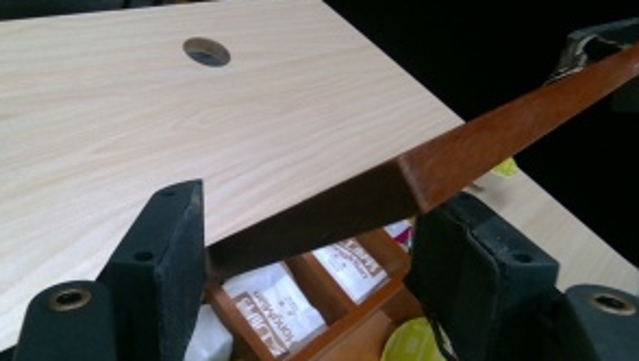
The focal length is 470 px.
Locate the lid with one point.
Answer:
(529, 120)

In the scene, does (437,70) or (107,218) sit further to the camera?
(437,70)

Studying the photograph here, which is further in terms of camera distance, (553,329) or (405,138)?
(405,138)

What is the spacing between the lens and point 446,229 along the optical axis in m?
0.09

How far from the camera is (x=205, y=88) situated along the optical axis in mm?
439

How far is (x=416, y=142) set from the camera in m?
0.52

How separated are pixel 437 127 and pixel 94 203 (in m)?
0.39

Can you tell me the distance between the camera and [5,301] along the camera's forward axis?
9.56 inches

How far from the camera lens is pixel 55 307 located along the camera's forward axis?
0.06m

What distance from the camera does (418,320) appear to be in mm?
307

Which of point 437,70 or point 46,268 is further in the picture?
point 437,70

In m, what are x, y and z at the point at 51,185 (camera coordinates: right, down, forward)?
(-0.181, 0.003, 0.302)

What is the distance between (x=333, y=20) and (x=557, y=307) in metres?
0.62

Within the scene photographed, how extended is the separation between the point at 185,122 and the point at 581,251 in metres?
0.41

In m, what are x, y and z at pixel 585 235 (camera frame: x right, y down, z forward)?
(0.283, 0.060, 0.531)

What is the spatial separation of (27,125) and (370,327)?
0.940 feet

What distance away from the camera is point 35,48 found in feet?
1.26

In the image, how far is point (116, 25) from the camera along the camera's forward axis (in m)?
0.45
